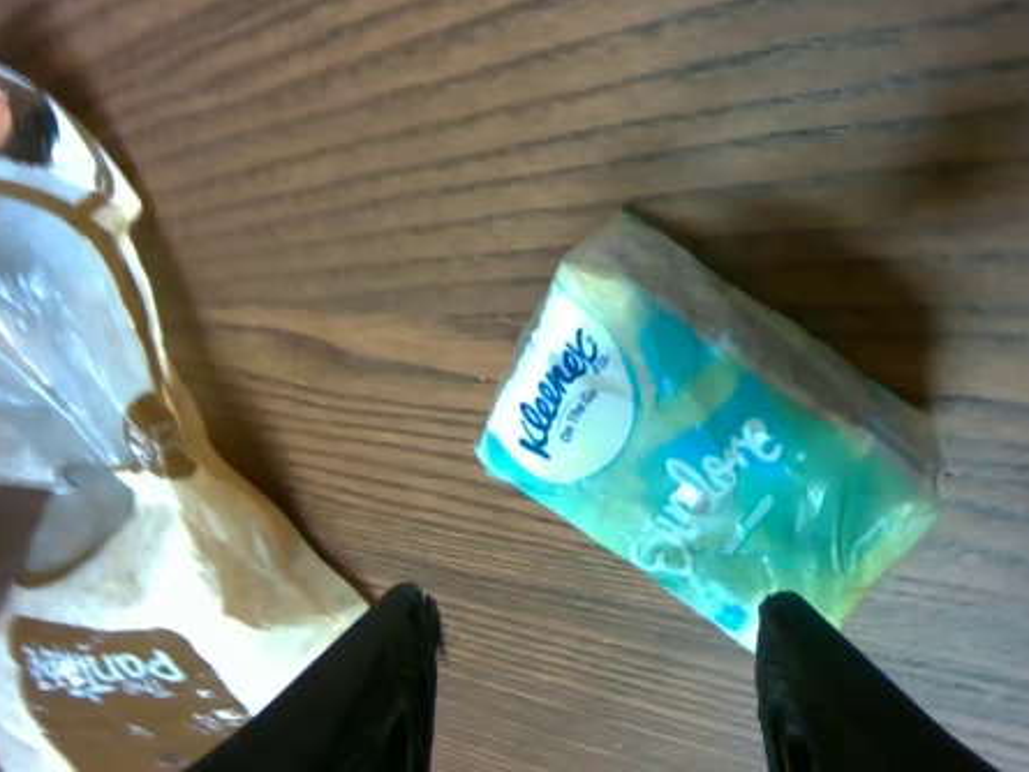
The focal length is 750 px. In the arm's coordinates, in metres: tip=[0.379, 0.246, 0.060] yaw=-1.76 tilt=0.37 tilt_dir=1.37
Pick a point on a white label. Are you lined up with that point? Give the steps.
White label: pixel (563, 414)
Spot straight below the gripper: (692, 482)
Gap right in the image ≈ -0.025 m
Gap up in the image ≈ 0.007 m
Image right, in the arm's axes = (cos(yaw), sin(yaw)) = (cos(-1.76), sin(-1.76)) = (-0.188, -0.982)
Image up, in the arm's axes = (-sin(yaw), cos(yaw)) = (0.982, -0.188)
Move = gap right · image right + gap up · image up = -0.025 · (-0.188, -0.982) + 0.007 · (0.982, -0.188) = (0.012, 0.023) m
Goal = tip + move = (0.379, 0.246) + (0.012, 0.023) = (0.391, 0.269) m
Length of the move = √(0.012² + 0.023²) = 0.026 m
Lined up (within 0.02 m)? 0.026 ≥ 0.02, so no
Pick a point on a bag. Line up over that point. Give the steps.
Bag: pixel (172, 609)
Spot straight below the gripper: (692, 482)
Gap right in the image ≈ -0.135 m
Gap up in the image ≈ -0.071 m
Image right, in the arm's axes = (cos(yaw), sin(yaw)) = (cos(-1.76), sin(-1.76)) = (-0.188, -0.982)
Image up, in the arm's axes = (-sin(yaw), cos(yaw)) = (0.982, -0.188)
Move = gap right · image right + gap up · image up = -0.135 · (-0.188, -0.982) + (-0.071) · (0.982, -0.188) = (-0.044, 0.146) m
Goal = tip + move = (0.379, 0.246) + (-0.044, 0.146) = (0.335, 0.392) m
Length of the move = √((-0.044)² + 0.146²) = 0.152 m
Lined up before the move (within 0.02 m)? 0.152 ≥ 0.02, so no
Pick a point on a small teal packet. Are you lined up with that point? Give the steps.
Small teal packet: pixel (692, 428)
Spot straight below the gripper: (692, 482)
Gap right in the image ≈ -0.001 m
Gap up in the image ≈ 0.010 m
Image right, in the arm's axes = (cos(yaw), sin(yaw)) = (cos(-1.76), sin(-1.76)) = (-0.188, -0.982)
Image up, in the arm's axes = (-sin(yaw), cos(yaw)) = (0.982, -0.188)
Move = gap right · image right + gap up · image up = -0.001 · (-0.188, -0.982) + 0.010 · (0.982, -0.188) = (0.010, -0.001) m
Goal = tip + move = (0.379, 0.246) + (0.010, -0.001) = (0.389, 0.245) m
Length of the move = √(0.010² + (-0.001)²) = 0.010 m
Lined up (within 0.02 m)? 0.010 < 0.02, so yes
